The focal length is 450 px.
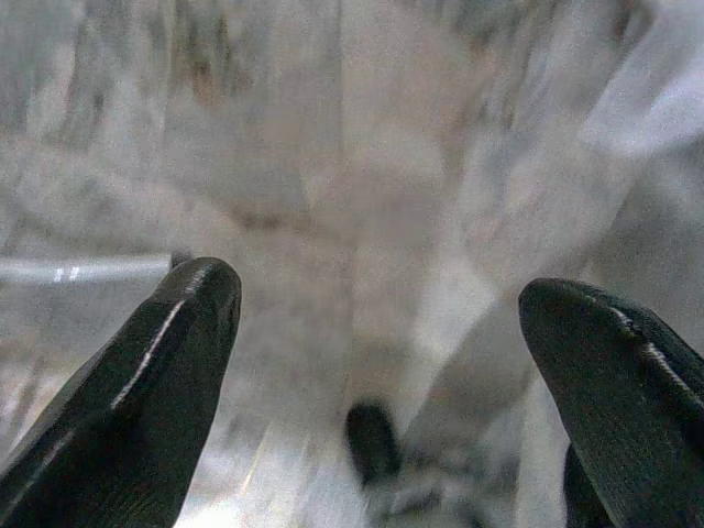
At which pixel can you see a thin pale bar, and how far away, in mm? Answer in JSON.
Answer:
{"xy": [77, 271], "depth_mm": 647}

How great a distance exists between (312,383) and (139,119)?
54.7cm

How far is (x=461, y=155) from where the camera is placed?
766 millimetres

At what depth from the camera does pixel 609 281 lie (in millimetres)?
720

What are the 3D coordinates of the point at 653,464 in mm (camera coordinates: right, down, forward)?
(41, 28, 64)

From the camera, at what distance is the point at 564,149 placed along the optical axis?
772 millimetres

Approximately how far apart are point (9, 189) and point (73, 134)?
138 millimetres

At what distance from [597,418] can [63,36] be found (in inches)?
41.60

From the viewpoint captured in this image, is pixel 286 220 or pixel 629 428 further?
pixel 286 220

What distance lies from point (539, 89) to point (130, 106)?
0.728 m

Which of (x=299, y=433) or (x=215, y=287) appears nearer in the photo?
(x=215, y=287)

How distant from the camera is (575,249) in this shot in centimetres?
72.9

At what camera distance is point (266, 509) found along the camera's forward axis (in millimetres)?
644

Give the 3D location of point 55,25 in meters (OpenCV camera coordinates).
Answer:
(-0.567, -0.446, 0.838)

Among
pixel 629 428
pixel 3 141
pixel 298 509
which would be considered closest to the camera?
pixel 629 428

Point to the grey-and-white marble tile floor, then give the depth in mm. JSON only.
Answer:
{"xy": [329, 165], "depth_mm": 759}

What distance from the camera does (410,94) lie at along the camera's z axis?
80.0 cm

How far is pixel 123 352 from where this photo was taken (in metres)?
0.065

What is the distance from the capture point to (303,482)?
651mm
